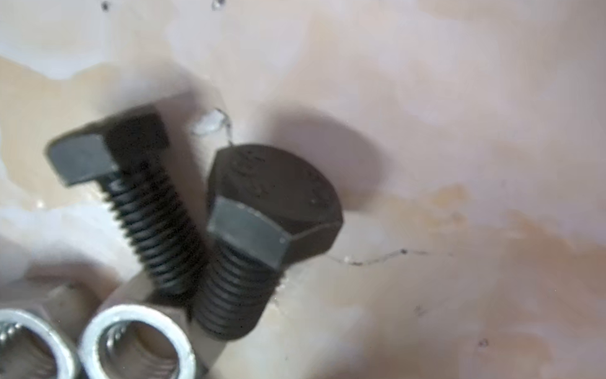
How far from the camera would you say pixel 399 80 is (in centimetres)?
7.7

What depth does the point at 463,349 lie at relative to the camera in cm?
8.6

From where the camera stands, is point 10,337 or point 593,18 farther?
point 10,337

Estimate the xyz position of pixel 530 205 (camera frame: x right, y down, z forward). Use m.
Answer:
(0.045, 0.003, 0.076)

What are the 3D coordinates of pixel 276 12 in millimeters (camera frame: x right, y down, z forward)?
(-4, -30, 79)

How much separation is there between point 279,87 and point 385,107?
2.1 centimetres

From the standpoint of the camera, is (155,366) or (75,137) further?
(155,366)

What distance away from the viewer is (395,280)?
86 mm

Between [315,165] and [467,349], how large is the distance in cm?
5.0

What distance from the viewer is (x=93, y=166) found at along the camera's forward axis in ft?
0.248

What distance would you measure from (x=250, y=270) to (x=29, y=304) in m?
0.049

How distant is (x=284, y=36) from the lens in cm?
8.0

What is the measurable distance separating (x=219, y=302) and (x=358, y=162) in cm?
3.6

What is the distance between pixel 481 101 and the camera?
7.4cm

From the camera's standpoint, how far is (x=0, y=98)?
97mm

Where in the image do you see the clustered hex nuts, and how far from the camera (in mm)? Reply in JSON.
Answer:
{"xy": [139, 357], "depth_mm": 96}

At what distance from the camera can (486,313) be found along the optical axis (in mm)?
83
